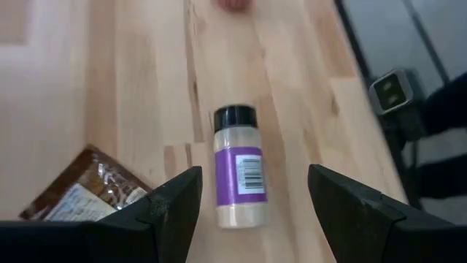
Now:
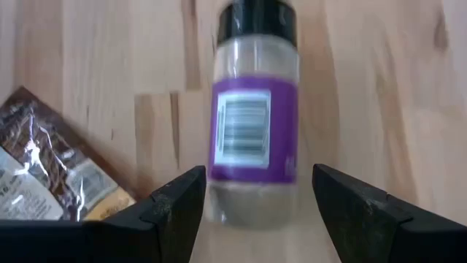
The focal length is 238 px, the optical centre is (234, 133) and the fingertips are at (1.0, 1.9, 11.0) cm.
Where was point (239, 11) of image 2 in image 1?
[227, 113]
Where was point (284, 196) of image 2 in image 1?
[263, 209]
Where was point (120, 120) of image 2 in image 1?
[154, 161]
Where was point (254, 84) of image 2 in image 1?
[239, 150]
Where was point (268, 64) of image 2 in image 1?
[245, 140]
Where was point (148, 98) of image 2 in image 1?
[171, 147]
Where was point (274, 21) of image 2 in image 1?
[246, 118]
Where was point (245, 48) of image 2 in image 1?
[233, 132]
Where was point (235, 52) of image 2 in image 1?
[227, 135]
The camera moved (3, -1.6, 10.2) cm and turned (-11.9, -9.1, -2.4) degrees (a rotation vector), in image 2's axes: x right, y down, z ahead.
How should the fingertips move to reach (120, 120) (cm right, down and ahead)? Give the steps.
Same point in image 1: (154, 161)
Lens distortion: small
With the camera's turn undone = (154, 161) rotated by (11.9, 9.1, 2.4) degrees = (194, 109)
Parallax in x = 194 - 120 = 74 px
Pixels from centre = 194 - 234 = -40 px
Depth = (focal length * move right - pixels from centre * move ahead) / parallax = (238 * 3 - (-40) * 10.2) / 74 = (714 - (-408)) / 74 = 1122 / 74 = 15.2 cm
Right of the camera: about -7.4 cm
Down from the camera: about -0.9 cm
Offset = (right, down, depth) - fingertips = (-7.4, -0.9, 15.2) - (1.0, 1.9, 11.0) = (-8.4, -2.8, 4.2) cm
If I closed now, would that point be between the fingertips? no
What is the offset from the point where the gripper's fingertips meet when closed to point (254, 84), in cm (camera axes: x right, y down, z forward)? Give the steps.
Same point in image 1: (239, 150)
Lens distortion: small
With the camera's turn undone = (239, 150) rotated by (11.9, 9.1, 2.4) degrees = (278, 101)
Parallax in x = 278 - 254 = 24 px
Pixels from centre = 278 - 234 = 44 px
Depth = (focal length * move right - pixels from centre * move ahead) / parallax = (238 * 3 - 44 * 10.2) / 24 = (714 - 448.8) / 24 = 265.2 / 24 = 11.0 cm
Right of the camera = (x - centre x) * depth / focal length = (254 - 234) * 11.0 / 238 = 0.9 cm
Down from the camera = (y - centre y) * depth / focal length = (84 - 133) * 11.0 / 238 = -2.3 cm
Offset = (right, down, depth) - fingertips = (0.9, -2.3, 11.0) - (1.0, 1.9, 11.0) = (-0.1, -4.2, 0.0) cm
If I closed now, would that point be between the fingertips? no
